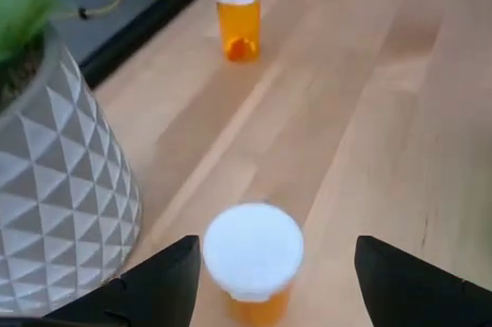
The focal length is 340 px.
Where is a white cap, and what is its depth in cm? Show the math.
Pixel: (252, 247)
Opposite edges: (218, 285), (287, 215)
Size in the image = √((287 − 218)² + (285 − 215)²) = 98 px
Physical size ≈ 4.5 cm
Distance from the camera = focal length × physical size / size in the image = 340 × 4.5 / 98 = 15.6 cm
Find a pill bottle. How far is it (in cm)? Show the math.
Pixel: (242, 31)
Opposite edges: (220, 29), (259, 29)
Size in the image = 259 − 220 = 39 px
Physical size ≈ 3.8 cm
Distance from the camera = focal length × physical size / size in the image = 340 × 3.8 / 39 = 33.1 cm
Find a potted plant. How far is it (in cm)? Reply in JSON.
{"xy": [18, 200], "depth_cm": 14.2}
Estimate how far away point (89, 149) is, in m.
0.167
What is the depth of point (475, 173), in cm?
24.9
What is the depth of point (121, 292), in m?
0.070
